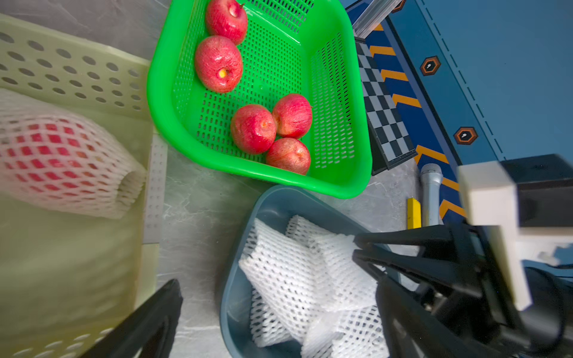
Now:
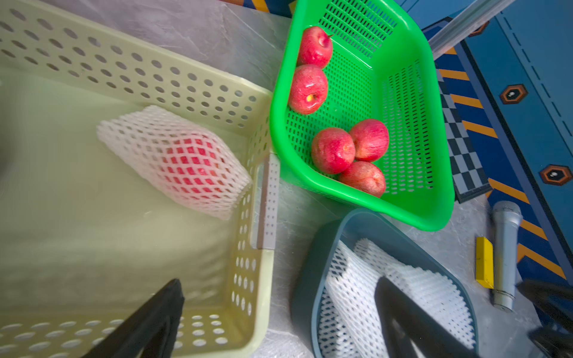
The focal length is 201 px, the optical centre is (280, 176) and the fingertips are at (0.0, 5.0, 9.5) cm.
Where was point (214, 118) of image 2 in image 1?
[97, 101]
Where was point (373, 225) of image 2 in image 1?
[299, 201]
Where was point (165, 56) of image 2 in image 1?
out of view
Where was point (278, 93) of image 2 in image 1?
[156, 63]
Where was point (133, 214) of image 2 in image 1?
out of view
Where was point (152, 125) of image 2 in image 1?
out of view
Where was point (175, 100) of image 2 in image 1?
[30, 80]
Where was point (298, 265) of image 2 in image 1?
[224, 254]
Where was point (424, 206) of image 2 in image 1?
[345, 175]
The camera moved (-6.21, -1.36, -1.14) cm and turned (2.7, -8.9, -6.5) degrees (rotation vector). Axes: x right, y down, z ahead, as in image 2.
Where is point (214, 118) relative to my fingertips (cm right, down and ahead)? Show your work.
In image 1: (97, 101)
Lens distortion: small
Corrected for the turn = (97, 101) rotated by (-2.7, 8.9, 6.5) degrees = (157, 103)
Parallax in x = 157 - 214 = -57 px
Pixels from centre = 157 - 280 = -123 px
Depth = (focal length × move right - pixels from centre × move ahead) / parallax = (201 × (-6.21) - (-123) × (-1.14)) / (-57) = (-1248.21 - 140.22) / (-57) = -1388.43 / (-57) = 24.4 cm
Right of the camera ≈ -8.0 cm
Down from the camera ≈ -6.6 cm
Offset = (right, down, depth) - fingertips = (-8.0, -6.6, 24.4) - (0.0, 5.0, 9.5) = (-8.0, -11.6, 14.9) cm
If I closed now, would that point be between the fingertips? no
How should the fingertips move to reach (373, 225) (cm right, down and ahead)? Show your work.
In image 1: (299, 201)
Lens distortion: small
Corrected for the turn = (299, 201) rotated by (-2.7, 8.9, 6.5) degrees = (328, 215)
Parallax in x = 328 - 373 = -45 px
Pixels from centre = 328 - 280 = 48 px
Depth = (focal length × move right - pixels from centre × move ahead) / parallax = (201 × (-6.21) - 48 × (-1.14)) / (-45) = (-1248.21 - (-54.72)) / (-45) = -1193.49 / (-45) = 26.5 cm
Right of the camera ≈ 12.4 cm
Down from the camera ≈ 6.2 cm
Offset = (right, down, depth) - fingertips = (12.4, 6.2, 26.5) - (0.0, 5.0, 9.5) = (12.4, 1.2, 17.0) cm
If I closed now, would that point be between the fingertips? no
